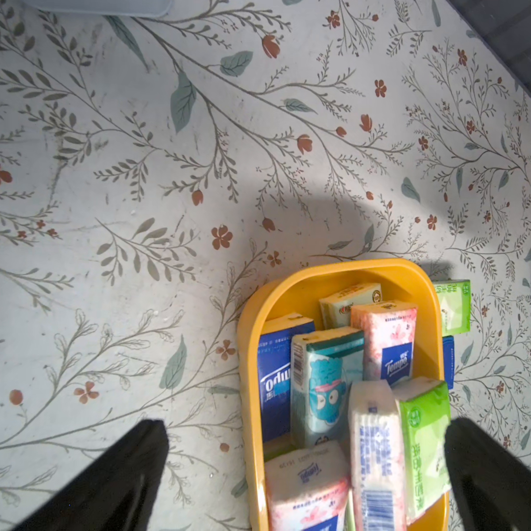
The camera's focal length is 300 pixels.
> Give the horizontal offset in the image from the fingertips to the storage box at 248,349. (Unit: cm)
In the left-right direction, the storage box at 248,349 is displaced from the claw by 2.8 cm to the left.
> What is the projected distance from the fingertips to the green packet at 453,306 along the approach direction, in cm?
Only counting the approach direction, the green packet at 453,306 is forward of the fingertip plane by 18.8 cm.
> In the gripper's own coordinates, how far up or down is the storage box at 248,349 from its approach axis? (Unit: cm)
The TCP, moving up or down in the gripper's own frame to center on the storage box at 248,349, needs to go 2.3 cm down.
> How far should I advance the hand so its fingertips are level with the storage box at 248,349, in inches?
The approach depth from the fingertips to the storage box at 248,349 is about 2.5 in.
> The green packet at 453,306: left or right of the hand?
To line up with the green packet at 453,306, the gripper must shift right.
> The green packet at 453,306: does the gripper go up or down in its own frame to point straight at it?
In gripper coordinates, pointing straight at the green packet at 453,306 requires the gripper to move down.
